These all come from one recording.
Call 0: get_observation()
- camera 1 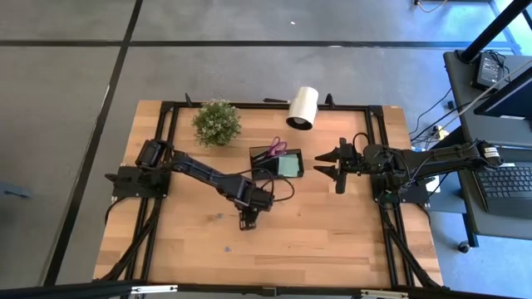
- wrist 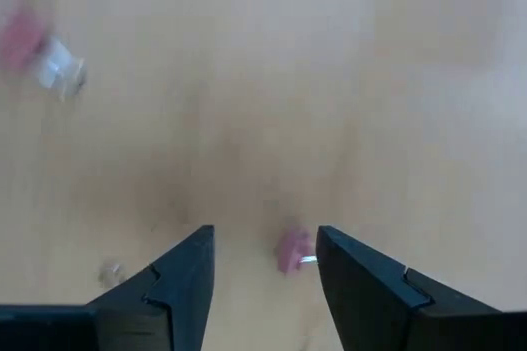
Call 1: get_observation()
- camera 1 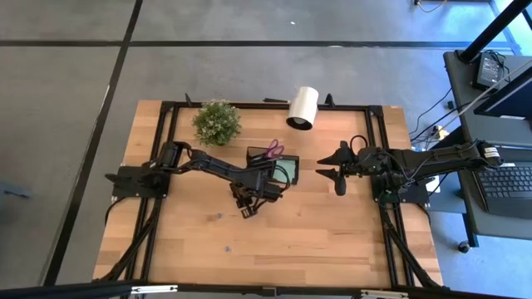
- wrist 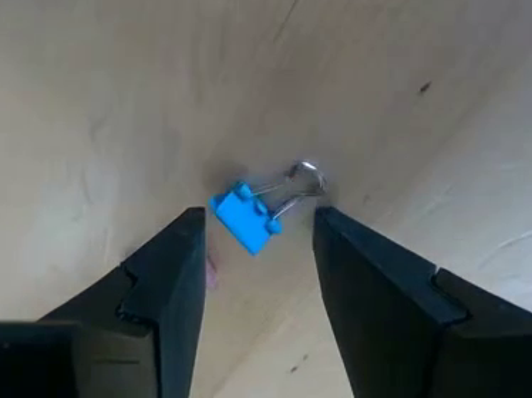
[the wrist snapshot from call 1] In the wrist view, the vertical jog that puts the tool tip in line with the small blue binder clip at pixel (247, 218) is 0.6 cm up.
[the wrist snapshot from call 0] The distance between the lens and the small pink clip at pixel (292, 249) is 12.3 cm.
